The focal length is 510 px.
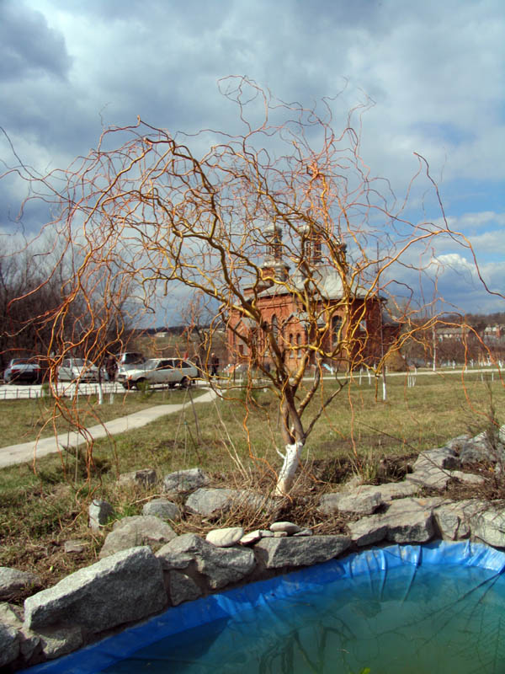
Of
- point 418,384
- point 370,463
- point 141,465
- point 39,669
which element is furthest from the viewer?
point 418,384

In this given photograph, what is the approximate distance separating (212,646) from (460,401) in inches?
492

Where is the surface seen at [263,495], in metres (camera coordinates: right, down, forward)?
(0.09, 1.39, 4.47)

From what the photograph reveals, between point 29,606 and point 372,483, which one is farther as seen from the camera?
point 372,483

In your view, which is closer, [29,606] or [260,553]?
[29,606]

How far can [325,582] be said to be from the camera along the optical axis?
402 centimetres

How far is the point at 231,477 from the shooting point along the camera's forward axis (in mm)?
5230

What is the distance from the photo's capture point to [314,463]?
6.18 metres

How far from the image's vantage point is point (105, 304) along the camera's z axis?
3.76 m

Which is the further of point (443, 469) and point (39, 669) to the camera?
point (443, 469)

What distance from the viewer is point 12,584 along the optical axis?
3283 millimetres

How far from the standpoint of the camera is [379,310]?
5.71m

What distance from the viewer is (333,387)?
21.9 meters

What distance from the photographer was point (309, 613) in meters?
3.65

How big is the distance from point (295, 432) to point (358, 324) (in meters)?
1.21

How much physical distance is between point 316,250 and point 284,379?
1.25 meters

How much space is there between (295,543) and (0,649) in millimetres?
2104

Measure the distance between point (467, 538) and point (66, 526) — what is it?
3.46m

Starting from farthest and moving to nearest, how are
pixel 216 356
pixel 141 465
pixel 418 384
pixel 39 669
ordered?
pixel 418 384 → pixel 216 356 → pixel 141 465 → pixel 39 669

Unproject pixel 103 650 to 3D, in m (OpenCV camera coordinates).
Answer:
(-0.91, 1.90, 3.08)

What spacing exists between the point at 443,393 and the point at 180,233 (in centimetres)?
1524

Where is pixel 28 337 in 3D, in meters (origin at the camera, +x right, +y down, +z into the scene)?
(-9.26, 0.02, 20.98)

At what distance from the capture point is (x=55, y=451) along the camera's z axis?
8.70m
